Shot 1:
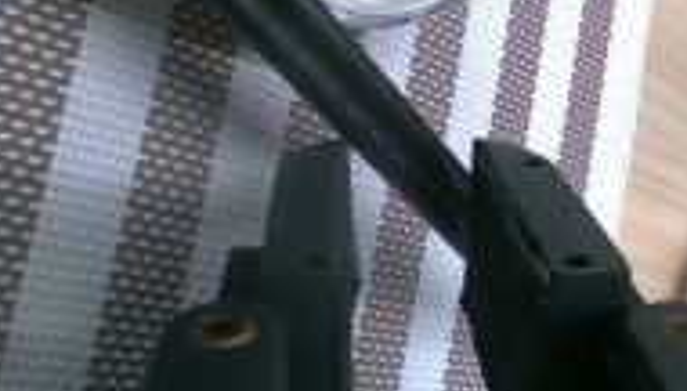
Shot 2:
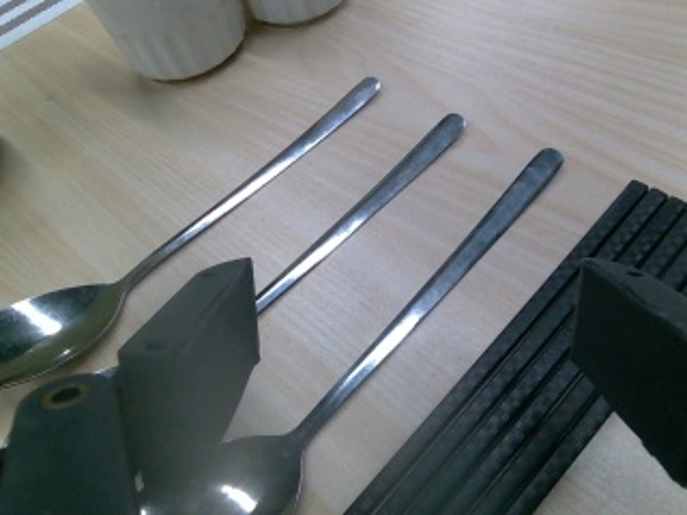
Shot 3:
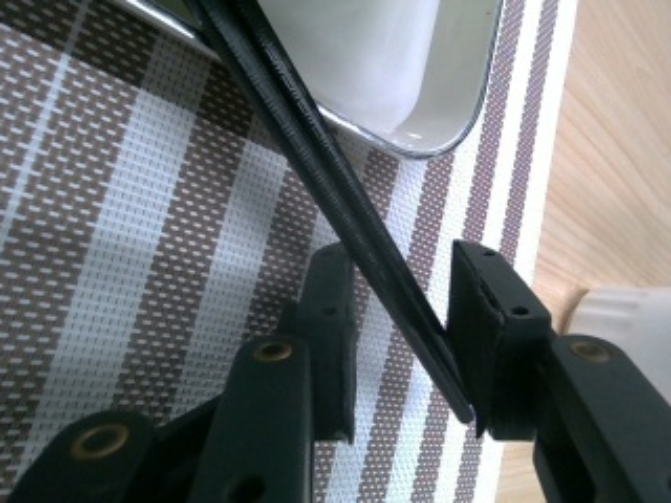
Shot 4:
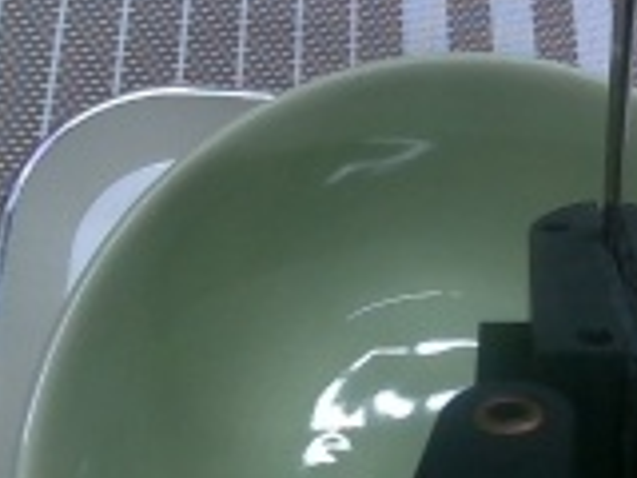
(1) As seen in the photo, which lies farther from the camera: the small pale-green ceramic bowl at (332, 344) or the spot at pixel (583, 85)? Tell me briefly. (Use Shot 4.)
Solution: The small pale-green ceramic bowl at (332, 344) is more distant.
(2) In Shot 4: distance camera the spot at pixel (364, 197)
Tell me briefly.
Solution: Roughly 5.7 inches from the viewpoint.
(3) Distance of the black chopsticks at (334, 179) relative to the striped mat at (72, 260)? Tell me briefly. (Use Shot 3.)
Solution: I get 1.9 inches.
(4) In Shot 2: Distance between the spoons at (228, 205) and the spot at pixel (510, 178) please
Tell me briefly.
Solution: It's about 4.2 inches.
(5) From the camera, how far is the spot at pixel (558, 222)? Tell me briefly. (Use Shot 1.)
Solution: The spot at pixel (558, 222) sits about 3.2 inches away.
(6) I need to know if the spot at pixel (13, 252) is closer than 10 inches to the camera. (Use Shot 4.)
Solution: yes
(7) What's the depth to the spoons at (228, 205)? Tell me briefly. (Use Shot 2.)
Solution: 7.3 inches.
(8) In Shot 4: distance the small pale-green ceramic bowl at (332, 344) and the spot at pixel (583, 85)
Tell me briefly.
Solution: Just about 2.6 inches.
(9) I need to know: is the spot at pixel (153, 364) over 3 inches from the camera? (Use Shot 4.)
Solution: yes
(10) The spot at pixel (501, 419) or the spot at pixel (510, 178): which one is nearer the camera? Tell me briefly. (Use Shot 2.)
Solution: Should be the spot at pixel (501, 419).
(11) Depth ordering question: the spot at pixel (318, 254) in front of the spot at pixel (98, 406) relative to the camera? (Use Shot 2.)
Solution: no
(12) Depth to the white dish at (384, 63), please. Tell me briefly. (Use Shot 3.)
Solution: The camera is 4.8 inches from the white dish at (384, 63).
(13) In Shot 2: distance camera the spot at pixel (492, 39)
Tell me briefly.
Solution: It's roughly 8.3 inches from the lens.
